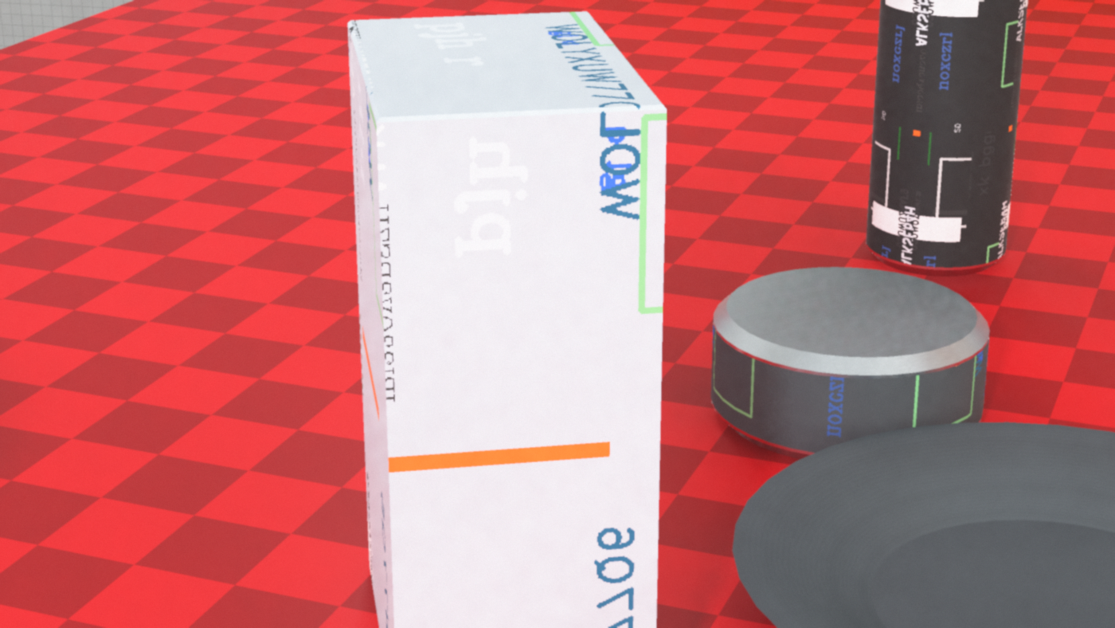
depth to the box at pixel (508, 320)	16 inches.
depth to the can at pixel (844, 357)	23 inches.
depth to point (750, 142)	36 inches.
